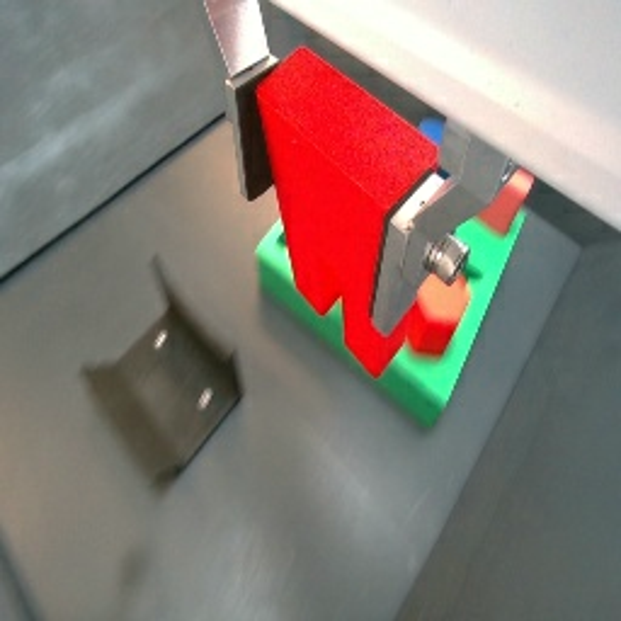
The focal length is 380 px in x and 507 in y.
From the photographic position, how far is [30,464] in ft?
1.20

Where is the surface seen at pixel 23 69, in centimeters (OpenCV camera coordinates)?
(-34.0, -22.0, 45.5)

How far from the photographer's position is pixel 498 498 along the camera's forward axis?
1.102 ft

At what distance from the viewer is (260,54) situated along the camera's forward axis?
13.9cm

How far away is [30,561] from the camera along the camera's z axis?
1.083 ft

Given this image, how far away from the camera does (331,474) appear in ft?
1.21

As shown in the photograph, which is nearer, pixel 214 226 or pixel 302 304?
pixel 302 304

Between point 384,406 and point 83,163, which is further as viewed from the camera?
point 83,163

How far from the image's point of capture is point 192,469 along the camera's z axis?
367 millimetres

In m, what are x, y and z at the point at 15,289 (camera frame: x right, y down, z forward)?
(-0.343, -0.018, 0.447)

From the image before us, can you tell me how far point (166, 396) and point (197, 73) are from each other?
0.38 m

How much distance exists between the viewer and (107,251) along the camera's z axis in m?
0.47

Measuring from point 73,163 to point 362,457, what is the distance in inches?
17.57

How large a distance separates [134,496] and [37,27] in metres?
0.44

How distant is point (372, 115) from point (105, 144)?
48.7 cm

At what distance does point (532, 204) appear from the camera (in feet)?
1.70

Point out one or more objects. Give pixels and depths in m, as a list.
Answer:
- board (440,379): 0.361 m

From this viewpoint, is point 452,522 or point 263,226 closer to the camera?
point 452,522
